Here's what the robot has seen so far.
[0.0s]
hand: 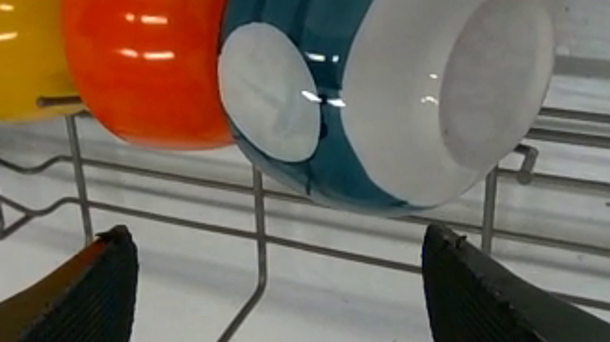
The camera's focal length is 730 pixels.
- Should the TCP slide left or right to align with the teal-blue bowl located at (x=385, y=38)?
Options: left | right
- right
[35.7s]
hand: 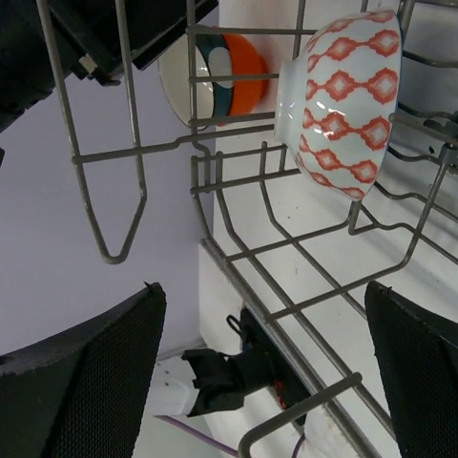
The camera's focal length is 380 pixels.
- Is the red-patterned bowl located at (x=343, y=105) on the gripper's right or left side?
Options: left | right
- right
